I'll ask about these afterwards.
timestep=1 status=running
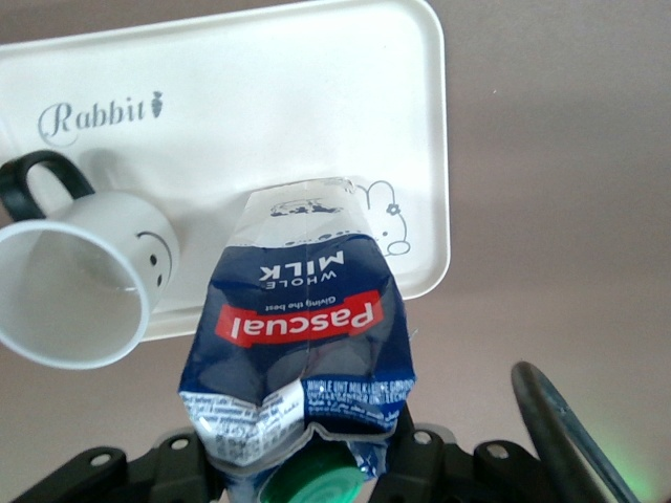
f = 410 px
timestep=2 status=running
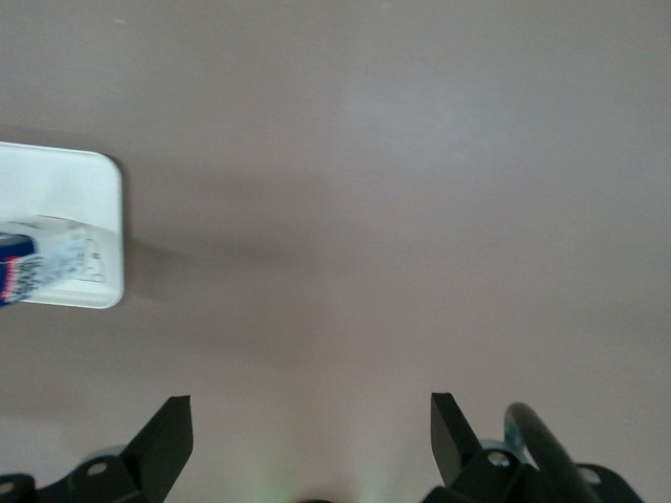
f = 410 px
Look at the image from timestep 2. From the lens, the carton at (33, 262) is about 17.7 inches away.
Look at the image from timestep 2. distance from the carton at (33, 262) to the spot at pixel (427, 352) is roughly 20.5 inches
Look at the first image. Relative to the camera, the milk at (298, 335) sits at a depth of 4.5 inches.
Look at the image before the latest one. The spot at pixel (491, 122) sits 11.5 inches from the camera.
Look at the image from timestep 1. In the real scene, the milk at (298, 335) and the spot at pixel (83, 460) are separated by 2.5 inches, point to point.
